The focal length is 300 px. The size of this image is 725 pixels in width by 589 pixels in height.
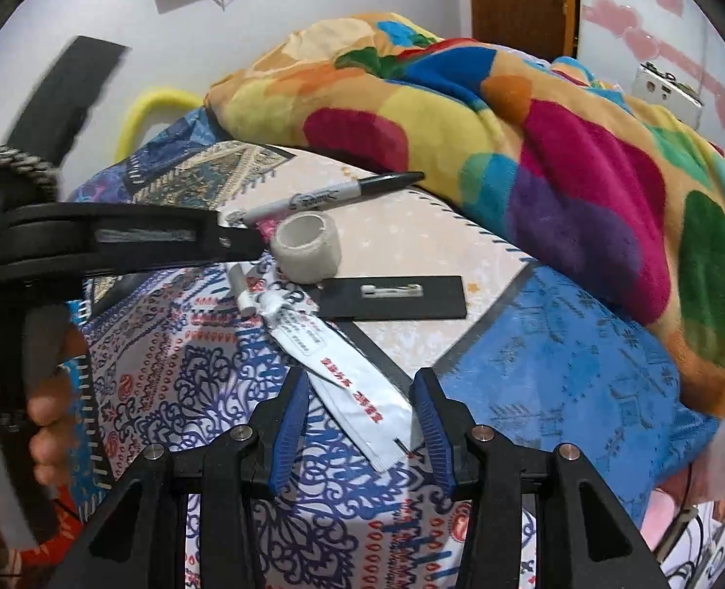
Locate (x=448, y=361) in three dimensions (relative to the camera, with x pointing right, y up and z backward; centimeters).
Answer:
(3.9, -3.0, -12.9)

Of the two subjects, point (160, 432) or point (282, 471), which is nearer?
point (282, 471)

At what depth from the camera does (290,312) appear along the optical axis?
15.1cm

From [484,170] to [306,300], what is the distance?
0.561 ft

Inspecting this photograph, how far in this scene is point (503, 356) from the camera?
126 millimetres

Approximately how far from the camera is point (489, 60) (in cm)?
22.5

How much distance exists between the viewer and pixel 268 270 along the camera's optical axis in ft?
0.575

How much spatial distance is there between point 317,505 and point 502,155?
25.9 cm

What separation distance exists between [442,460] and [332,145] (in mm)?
299

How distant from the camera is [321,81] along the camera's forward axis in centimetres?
29.1

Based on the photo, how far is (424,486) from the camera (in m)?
0.099

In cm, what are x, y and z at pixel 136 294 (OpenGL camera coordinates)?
(-17.4, 0.1, -18.3)

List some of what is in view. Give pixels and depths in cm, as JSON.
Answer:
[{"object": "black card", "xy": [395, 297], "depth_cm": 15.0}, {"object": "marker", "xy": [327, 197], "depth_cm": 19.6}, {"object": "torn white wrapper", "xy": [346, 383], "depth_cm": 12.4}, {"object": "tape roll", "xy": [307, 247], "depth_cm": 14.8}]

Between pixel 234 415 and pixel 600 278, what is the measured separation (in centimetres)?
23.6

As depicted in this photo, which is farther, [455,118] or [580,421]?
[455,118]

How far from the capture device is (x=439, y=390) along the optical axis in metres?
0.100

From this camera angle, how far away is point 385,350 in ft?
0.448

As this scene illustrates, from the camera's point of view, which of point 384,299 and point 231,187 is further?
point 231,187
